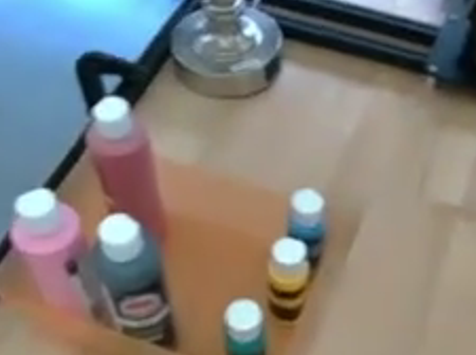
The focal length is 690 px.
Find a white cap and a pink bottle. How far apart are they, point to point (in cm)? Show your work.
White cap: at (117, 231), depth ≈ 47.5 cm
Pink bottle: at (117, 134), depth ≈ 54.8 cm
Offset in the image plane ≈ 8.6 cm
Depth offset = 54.8 − 47.5 = 7.3 cm
Total distance = √(offset in the image plane² + depth offset²) = √(8.6² + 7.3²) = 11.3 cm
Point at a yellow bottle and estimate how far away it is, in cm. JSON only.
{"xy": [290, 271], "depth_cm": 55.4}
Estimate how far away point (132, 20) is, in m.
2.200
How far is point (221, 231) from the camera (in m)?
0.685
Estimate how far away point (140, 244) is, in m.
0.487
